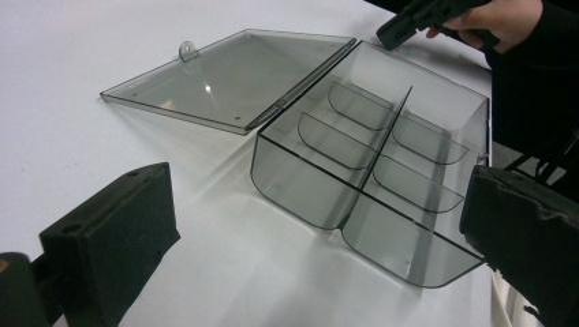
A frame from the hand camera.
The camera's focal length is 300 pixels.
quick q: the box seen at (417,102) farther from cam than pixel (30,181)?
Yes
